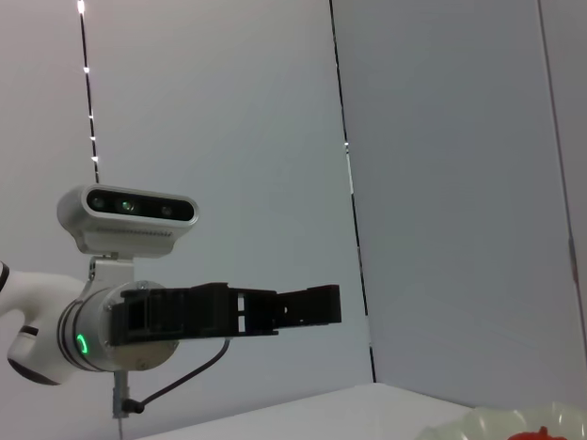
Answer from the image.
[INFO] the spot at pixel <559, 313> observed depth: 61cm
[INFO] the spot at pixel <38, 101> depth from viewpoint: 79cm
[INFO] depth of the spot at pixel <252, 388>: 87cm
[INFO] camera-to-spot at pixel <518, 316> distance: 66cm
